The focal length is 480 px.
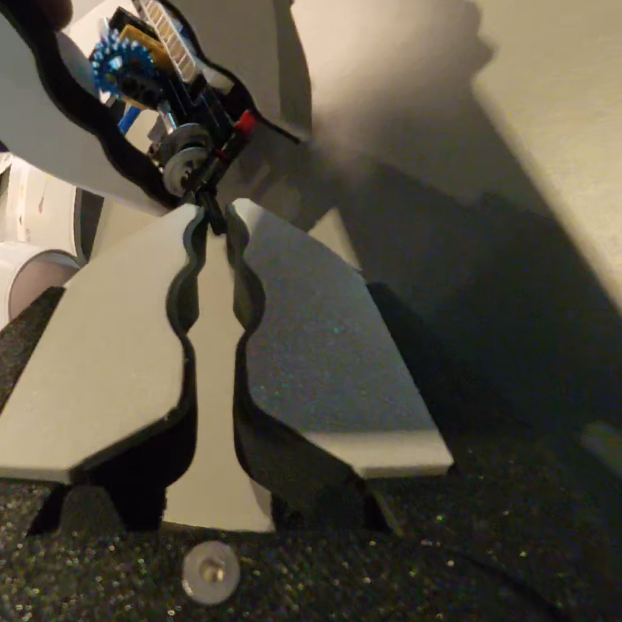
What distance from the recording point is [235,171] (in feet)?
0.609

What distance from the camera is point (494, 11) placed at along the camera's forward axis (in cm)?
13.0

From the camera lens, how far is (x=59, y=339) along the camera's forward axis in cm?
7.8

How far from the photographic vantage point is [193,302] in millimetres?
105

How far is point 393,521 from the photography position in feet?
0.213

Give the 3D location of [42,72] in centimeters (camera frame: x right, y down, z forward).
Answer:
(-6.6, -5.8, 10.1)

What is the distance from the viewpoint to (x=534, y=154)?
120 millimetres

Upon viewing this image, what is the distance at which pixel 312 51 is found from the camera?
6.64 inches

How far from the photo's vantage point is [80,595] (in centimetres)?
4.9

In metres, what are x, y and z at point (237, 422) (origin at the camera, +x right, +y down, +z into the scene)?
(-0.013, 0.018, 0.082)

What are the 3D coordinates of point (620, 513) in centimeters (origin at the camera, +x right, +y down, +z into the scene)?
(5.3, 3.5, 10.6)

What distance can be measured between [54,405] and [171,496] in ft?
0.418

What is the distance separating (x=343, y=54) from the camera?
160mm

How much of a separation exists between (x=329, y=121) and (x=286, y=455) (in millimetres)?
121
